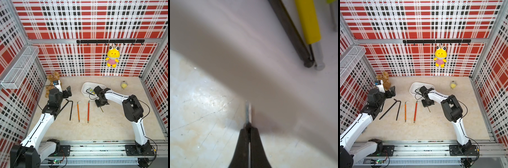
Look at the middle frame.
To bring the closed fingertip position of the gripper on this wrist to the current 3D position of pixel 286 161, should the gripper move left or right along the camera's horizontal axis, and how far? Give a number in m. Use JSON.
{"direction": "right", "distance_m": 0.042}

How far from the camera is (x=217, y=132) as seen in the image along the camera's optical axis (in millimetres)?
95

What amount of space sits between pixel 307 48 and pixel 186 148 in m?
0.15

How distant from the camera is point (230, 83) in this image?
0.08 m

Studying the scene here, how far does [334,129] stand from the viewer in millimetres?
99

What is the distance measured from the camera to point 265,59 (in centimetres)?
7.5

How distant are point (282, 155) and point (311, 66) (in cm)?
9.3

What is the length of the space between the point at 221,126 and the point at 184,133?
40 millimetres

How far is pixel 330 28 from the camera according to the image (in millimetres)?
72

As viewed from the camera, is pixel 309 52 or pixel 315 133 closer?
pixel 309 52

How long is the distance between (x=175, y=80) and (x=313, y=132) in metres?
0.14

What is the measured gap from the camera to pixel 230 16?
0.212 ft

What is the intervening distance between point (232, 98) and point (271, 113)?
0.04m

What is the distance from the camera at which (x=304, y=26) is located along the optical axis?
2.72 inches

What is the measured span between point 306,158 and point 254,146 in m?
0.07

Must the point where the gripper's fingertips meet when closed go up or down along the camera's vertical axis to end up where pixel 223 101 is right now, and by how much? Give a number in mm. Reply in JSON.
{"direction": "up", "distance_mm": 34}

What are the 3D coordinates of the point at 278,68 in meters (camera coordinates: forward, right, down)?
(0.078, 0.020, -0.011)

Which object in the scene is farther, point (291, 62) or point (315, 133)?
point (315, 133)

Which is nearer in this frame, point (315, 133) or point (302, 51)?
point (302, 51)

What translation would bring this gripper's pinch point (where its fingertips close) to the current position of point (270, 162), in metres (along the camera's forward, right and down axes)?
(0.014, 0.024, 0.033)

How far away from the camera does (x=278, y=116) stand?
3.61 inches

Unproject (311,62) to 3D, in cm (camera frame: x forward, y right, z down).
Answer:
(7.7, 4.4, -1.5)

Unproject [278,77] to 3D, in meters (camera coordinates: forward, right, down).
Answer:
(0.080, 0.020, -0.005)

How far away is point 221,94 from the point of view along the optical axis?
83mm

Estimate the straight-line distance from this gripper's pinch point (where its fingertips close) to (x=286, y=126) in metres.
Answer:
0.04
